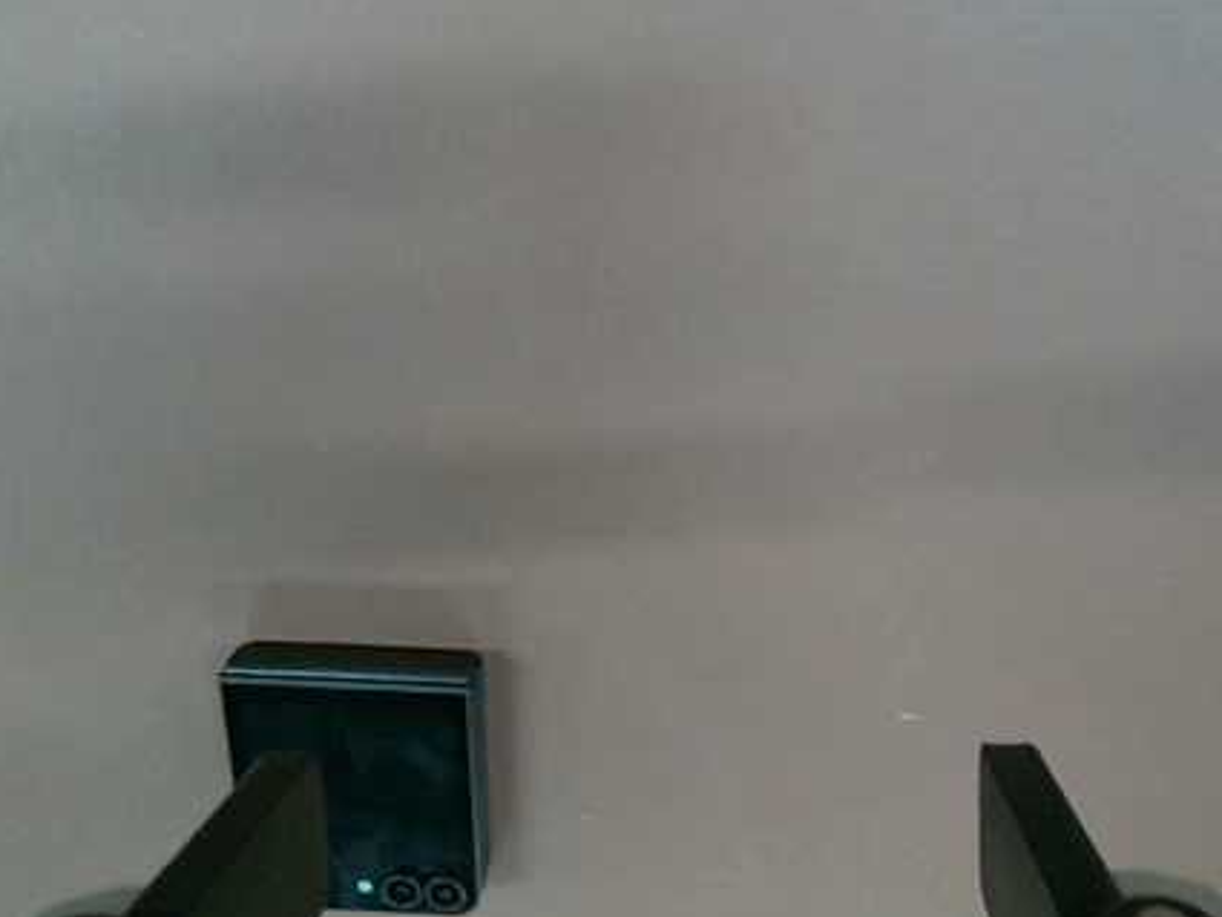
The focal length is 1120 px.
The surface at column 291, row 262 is 0.0 cm above the work surface.
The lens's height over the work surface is 28.0 cm.
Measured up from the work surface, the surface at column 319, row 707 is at 1.7 cm.
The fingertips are 14.0 cm off the work surface.
